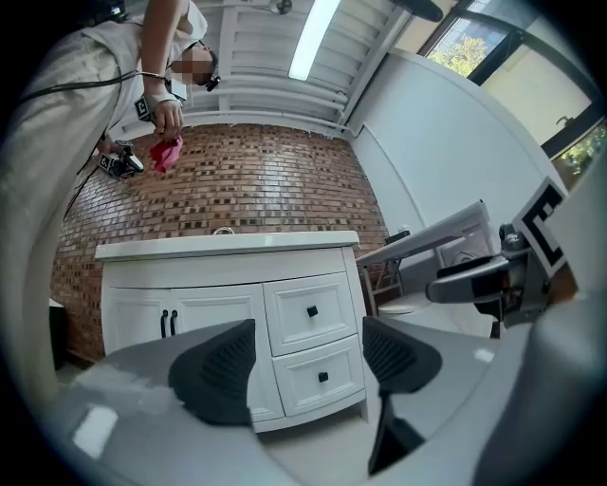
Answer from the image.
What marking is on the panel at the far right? It has a bold black, square-cornered marking on a white background.
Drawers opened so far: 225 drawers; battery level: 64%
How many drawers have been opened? 225 drawers have been opened so far.
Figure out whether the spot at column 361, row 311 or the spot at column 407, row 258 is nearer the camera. spot at column 361, row 311
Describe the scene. A white cabinet with doors and drawers stands in a room with a brick wall behind it and windows at the upper right. A person in light clothing leans in on the left, holding something red. Grey gripper parts with black ridged tips fill the bottom of the view.
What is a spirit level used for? It is used to check whether a surface is perfectly horizontal or vertical.
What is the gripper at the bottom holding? It isn't holding anything; its black tips are apart and empty.
